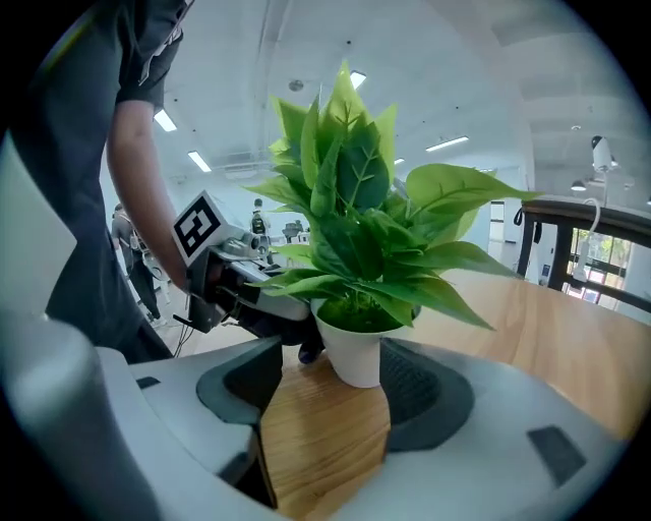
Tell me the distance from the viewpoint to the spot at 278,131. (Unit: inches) Approximately 120 inches.
